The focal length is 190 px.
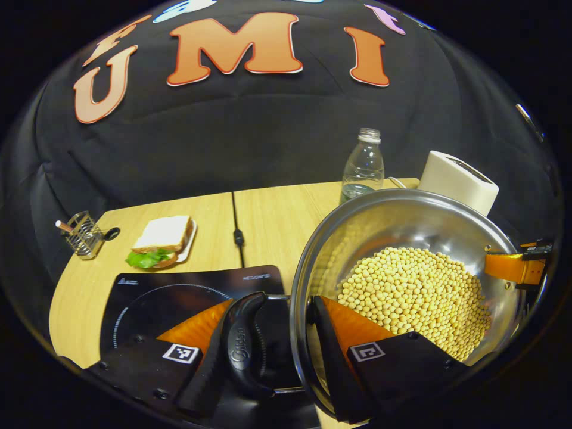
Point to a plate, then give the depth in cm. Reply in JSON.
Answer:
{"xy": [189, 243], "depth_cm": 33.0}

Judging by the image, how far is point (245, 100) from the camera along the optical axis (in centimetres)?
37.9

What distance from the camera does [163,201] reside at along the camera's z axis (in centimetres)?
52.3

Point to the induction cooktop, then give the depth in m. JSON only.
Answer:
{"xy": [176, 298], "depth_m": 0.196}

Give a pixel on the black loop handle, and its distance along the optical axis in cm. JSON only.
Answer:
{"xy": [242, 351], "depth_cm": 7.2}

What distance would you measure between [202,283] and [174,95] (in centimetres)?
47.8

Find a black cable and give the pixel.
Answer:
(238, 232)

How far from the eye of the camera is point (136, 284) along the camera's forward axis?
0.673 feet

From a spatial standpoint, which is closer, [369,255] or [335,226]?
[335,226]

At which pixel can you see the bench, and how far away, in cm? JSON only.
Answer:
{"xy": [271, 214], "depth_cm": 42.4}

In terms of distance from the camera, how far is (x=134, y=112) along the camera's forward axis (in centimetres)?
31.0

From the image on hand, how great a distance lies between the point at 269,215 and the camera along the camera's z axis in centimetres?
42.0

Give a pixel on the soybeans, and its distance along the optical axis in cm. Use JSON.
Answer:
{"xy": [414, 298], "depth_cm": 15.4}

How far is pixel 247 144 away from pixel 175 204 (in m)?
0.277

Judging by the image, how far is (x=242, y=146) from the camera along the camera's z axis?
46.7cm

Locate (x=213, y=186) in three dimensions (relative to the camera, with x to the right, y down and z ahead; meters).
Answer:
(-0.213, -0.096, 0.530)

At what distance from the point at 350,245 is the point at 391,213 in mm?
68

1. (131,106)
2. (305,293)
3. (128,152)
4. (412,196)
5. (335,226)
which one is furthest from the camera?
(128,152)

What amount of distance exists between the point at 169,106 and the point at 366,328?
1.864 feet

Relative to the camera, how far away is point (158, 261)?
27.0 cm

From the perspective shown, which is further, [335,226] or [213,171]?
[213,171]

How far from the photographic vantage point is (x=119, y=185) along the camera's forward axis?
17.50 inches

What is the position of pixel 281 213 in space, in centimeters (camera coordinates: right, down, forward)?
(-1.0, -0.4, 42.8)
